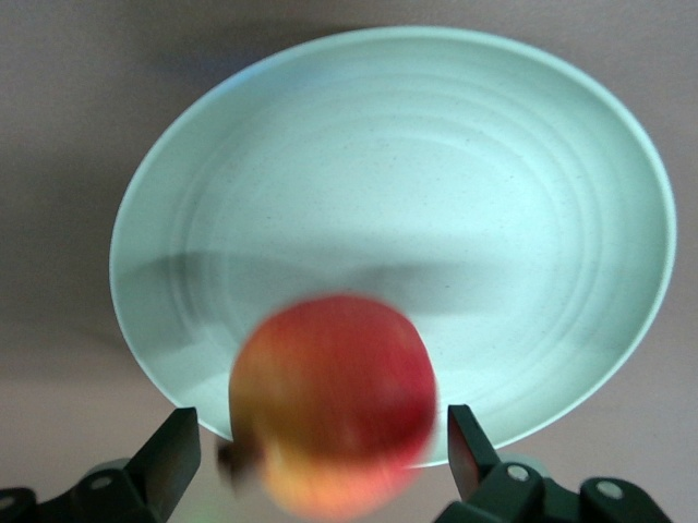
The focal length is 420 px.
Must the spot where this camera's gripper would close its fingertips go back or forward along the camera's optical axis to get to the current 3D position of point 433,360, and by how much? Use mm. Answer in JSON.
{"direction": "forward", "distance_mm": 51}

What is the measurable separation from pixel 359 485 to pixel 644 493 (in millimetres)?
81

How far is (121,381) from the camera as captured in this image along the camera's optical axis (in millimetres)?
226

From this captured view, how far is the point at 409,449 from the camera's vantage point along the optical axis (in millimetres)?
147

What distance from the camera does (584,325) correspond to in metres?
0.191

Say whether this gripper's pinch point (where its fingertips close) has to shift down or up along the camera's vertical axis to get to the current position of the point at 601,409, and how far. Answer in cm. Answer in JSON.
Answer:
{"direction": "down", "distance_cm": 2.8}

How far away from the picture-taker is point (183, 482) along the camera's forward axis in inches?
5.36

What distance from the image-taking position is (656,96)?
148 mm

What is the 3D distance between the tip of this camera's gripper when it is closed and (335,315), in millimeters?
40

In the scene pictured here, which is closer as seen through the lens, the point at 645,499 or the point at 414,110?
the point at 645,499

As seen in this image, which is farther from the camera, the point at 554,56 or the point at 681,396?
the point at 681,396

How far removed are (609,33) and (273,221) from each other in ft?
0.437

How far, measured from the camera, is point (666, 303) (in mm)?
205

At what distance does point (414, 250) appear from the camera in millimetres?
178

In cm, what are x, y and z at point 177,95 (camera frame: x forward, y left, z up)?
(14.4, 6.0, 5.8)

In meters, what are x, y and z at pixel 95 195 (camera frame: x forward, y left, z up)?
(0.165, 0.101, 0.027)

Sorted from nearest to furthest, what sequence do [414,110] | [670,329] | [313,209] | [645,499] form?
1. [645,499]
2. [414,110]
3. [313,209]
4. [670,329]

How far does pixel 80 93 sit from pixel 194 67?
0.041 m

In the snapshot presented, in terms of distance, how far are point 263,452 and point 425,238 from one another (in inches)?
4.01

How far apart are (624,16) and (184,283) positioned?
0.613 feet

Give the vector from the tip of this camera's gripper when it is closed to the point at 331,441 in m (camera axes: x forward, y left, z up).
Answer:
(-0.025, -0.004, 0.001)

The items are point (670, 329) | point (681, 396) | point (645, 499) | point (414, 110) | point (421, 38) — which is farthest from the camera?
point (681, 396)

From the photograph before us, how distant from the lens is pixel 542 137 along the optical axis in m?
0.149

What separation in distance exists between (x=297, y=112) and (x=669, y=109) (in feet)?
0.438

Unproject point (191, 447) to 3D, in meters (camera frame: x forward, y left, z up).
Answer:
(0.142, 0.054, -0.062)

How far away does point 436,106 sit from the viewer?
0.144 metres

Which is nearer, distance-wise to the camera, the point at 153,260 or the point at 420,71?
the point at 420,71
